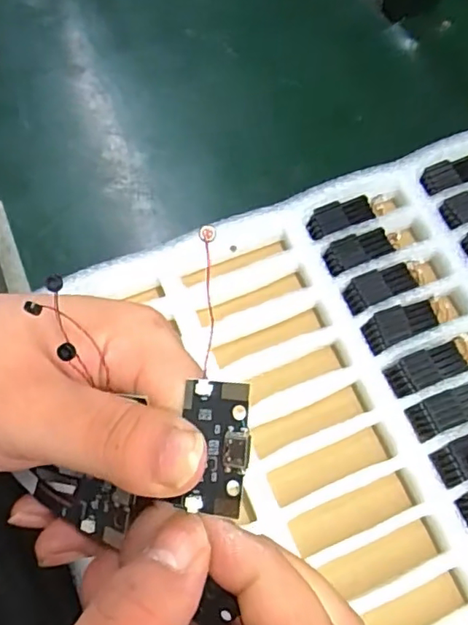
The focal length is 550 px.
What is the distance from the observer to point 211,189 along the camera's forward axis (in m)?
0.40

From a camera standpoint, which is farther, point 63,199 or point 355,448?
point 63,199

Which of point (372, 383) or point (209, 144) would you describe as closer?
point (372, 383)

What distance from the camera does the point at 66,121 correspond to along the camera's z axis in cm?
42.1

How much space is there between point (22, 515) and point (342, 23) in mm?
457

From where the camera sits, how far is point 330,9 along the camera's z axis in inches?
19.05

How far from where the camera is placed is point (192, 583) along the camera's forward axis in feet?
0.45

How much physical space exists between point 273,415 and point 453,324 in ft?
0.36

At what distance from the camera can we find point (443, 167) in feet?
1.15

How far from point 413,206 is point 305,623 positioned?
265 millimetres

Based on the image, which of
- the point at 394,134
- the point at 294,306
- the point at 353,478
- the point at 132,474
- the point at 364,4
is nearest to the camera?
the point at 132,474

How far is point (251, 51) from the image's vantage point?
46.0cm

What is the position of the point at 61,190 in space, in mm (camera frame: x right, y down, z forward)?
(-126, -89, 404)

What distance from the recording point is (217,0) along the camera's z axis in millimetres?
479

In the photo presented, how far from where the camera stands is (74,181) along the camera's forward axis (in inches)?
15.90

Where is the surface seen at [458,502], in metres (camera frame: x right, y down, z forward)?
(0.110, 0.093, 0.271)

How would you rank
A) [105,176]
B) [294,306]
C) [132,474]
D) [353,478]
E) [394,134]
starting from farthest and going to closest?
[394,134]
[105,176]
[294,306]
[353,478]
[132,474]

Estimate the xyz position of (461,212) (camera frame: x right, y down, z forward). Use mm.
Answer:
(137, -60, 335)

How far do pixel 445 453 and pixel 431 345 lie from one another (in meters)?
0.06

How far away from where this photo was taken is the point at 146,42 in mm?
460

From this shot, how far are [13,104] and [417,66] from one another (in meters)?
0.32

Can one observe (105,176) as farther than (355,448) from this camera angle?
Yes

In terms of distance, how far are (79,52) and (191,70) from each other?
0.303ft
